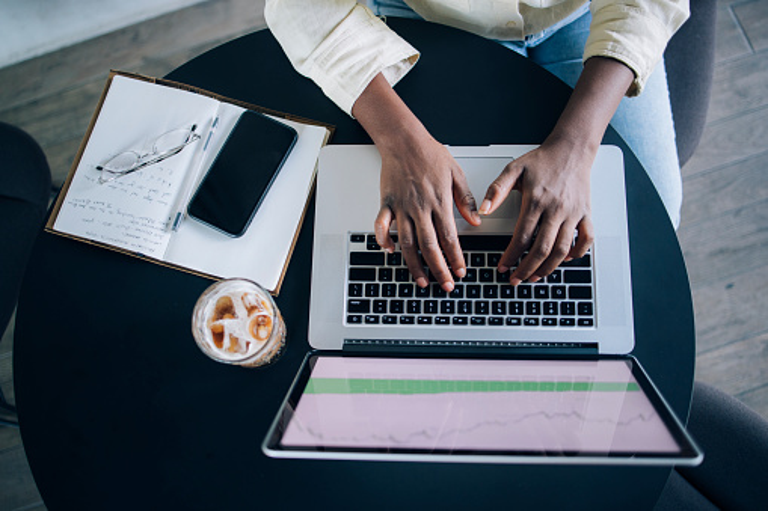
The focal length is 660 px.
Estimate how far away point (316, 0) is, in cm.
71.3
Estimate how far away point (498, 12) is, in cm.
77.8
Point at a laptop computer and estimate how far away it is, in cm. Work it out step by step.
Location: (471, 339)
Edges: (311, 309), (691, 439)
Apparent span = sqrt((691 - 311)^2 + (439 - 309)^2) = 402 px
True span ≈ 41.0 cm
Depth = focal length * true span / apparent span = 660 * 41.0 / 402 = 67.3 cm
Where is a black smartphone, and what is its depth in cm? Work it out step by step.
Location: (242, 174)
Edges: (210, 225), (275, 121)
Apparent span = sqrt((275 - 210)^2 + (225 - 121)^2) = 123 px
True span ≈ 13.7 cm
Depth = focal length * true span / apparent span = 660 * 13.7 / 123 = 73.5 cm
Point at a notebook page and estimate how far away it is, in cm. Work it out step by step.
Location: (141, 189)
Edges: (101, 241), (169, 88)
Apparent span = sqrt((169 - 101)^2 + (241 - 88)^2) = 167 px
True span ≈ 19.0 cm
Depth = focal length * true span / apparent span = 660 * 19.0 / 167 = 75.1 cm
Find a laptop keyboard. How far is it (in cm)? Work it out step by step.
Location: (470, 293)
Edges: (349, 284), (593, 299)
Apparent span = sqrt((593 - 349)^2 + (299 - 284)^2) = 244 px
True span ≈ 26.0 cm
Depth = focal length * true span / apparent span = 660 * 26.0 / 244 = 70.3 cm
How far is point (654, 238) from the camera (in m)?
0.720
